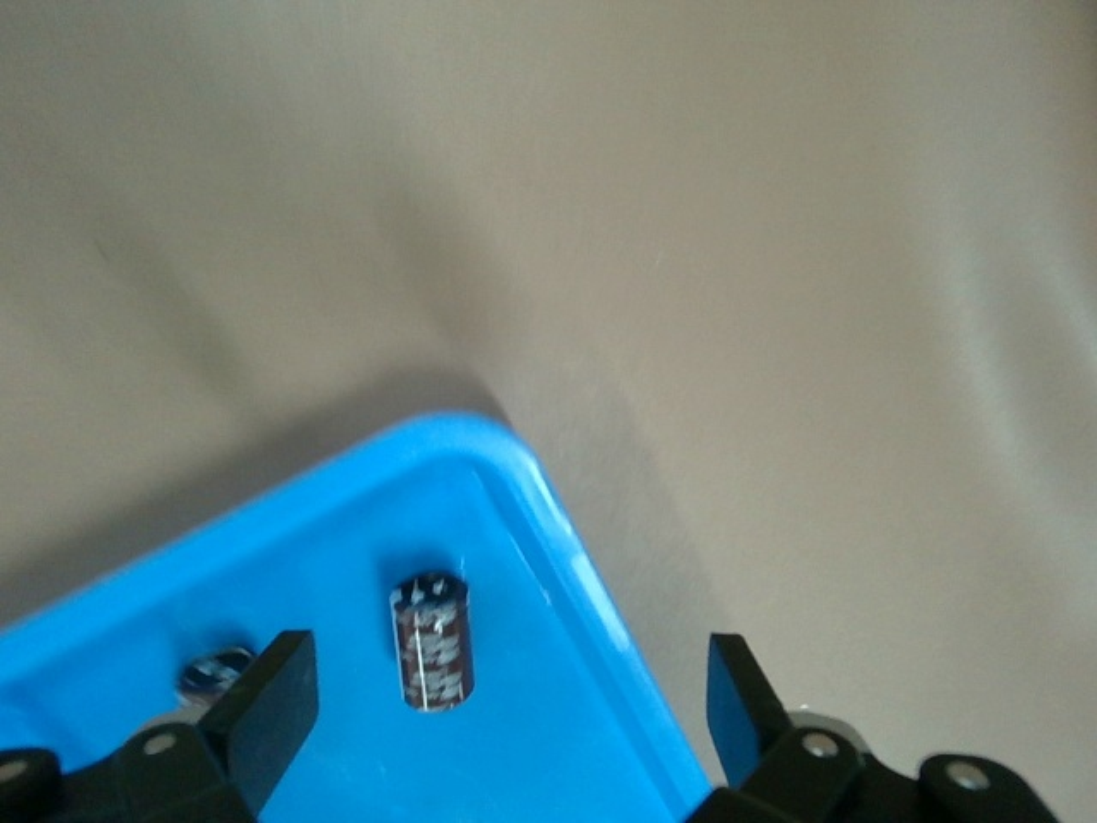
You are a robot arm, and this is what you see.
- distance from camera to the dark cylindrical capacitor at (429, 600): 0.251 m
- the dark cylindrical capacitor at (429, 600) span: 0.053 m
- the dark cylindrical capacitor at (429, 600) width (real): 0.028 m
